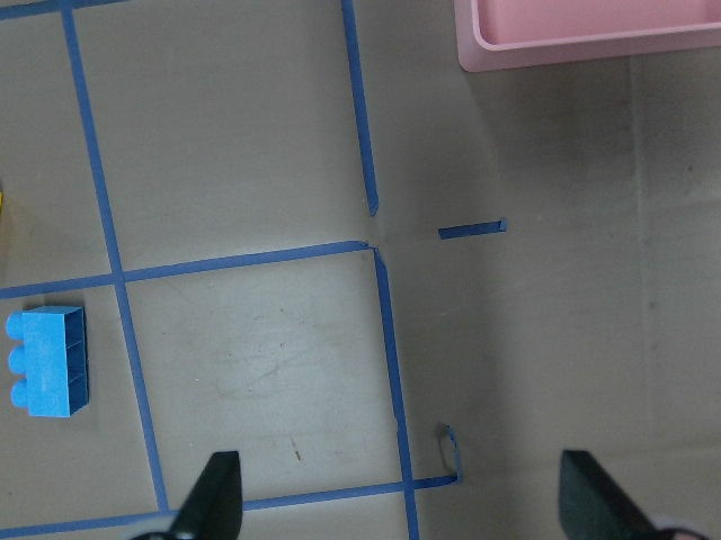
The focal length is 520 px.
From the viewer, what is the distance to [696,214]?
47.2 cm

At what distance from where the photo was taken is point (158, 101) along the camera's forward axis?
1.501 ft

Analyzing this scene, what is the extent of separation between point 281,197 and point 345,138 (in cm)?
7.7

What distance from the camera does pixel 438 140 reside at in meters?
0.462

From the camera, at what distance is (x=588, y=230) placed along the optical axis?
0.473 m

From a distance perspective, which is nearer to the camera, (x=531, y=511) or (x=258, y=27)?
(x=258, y=27)

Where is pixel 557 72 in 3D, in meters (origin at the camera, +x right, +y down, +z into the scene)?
(0.169, -0.174, 0.455)

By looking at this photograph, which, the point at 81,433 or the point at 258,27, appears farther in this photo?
the point at 81,433

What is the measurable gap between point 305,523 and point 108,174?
0.378m

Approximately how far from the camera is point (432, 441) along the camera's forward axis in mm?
500

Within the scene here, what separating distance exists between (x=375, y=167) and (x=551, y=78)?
171mm

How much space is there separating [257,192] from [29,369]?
25.4cm

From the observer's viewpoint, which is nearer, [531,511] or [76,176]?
[76,176]

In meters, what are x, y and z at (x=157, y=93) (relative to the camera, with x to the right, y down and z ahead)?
(-0.180, -0.156, 0.457)

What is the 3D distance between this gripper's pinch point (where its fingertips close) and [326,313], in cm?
32.7

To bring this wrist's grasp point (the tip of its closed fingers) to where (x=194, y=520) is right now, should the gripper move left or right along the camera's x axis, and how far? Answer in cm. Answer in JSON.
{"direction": "left", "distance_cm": 4.8}

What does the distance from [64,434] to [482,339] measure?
1.343 ft

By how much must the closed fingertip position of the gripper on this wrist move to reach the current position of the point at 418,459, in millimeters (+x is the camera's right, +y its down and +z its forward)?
(40, 123, 342)

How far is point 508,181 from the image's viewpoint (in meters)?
0.467

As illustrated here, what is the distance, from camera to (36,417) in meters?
0.499

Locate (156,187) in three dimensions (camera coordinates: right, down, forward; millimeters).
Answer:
(-186, -76, 468)

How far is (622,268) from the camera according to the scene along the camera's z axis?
478mm

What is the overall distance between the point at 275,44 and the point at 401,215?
0.604 feet

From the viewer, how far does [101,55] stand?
452 millimetres

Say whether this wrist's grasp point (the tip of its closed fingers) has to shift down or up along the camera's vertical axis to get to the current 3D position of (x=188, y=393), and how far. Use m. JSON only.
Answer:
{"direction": "down", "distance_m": 0.057}
